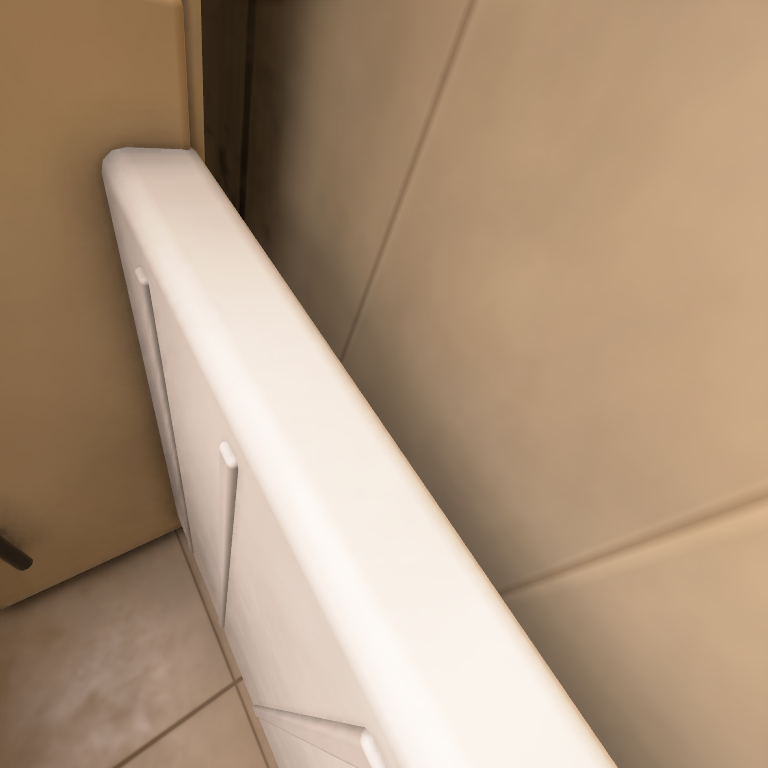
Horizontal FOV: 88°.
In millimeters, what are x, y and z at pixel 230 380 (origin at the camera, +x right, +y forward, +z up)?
(-84, 217, 2)

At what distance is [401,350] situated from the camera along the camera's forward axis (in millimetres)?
387

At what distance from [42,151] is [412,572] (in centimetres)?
37.1

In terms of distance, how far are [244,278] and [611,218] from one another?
22.0 cm

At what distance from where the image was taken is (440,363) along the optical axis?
349 millimetres

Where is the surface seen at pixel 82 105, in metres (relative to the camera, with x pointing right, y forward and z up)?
(-0.208, 0.273, 0.192)

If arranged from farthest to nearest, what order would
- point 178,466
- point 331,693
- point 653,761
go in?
point 178,466
point 653,761
point 331,693

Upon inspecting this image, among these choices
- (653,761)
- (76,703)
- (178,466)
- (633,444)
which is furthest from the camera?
(76,703)

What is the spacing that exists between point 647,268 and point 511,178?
0.325 ft

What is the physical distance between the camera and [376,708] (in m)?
0.161

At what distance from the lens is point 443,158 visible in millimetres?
284

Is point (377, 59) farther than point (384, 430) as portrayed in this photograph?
Yes

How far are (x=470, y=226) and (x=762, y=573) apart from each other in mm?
261

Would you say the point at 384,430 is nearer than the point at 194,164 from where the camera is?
Yes

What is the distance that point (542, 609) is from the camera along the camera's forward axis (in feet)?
1.110

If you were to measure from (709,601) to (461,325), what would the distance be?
0.231 metres

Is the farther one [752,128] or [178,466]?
[178,466]

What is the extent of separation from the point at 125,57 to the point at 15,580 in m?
0.883

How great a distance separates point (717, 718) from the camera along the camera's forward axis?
0.806 ft

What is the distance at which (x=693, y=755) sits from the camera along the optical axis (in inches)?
10.48

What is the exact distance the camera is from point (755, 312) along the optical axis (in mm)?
177

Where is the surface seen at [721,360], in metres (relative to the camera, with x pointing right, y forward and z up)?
(0.164, 0.192, 0.011)

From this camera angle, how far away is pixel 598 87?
0.199 m
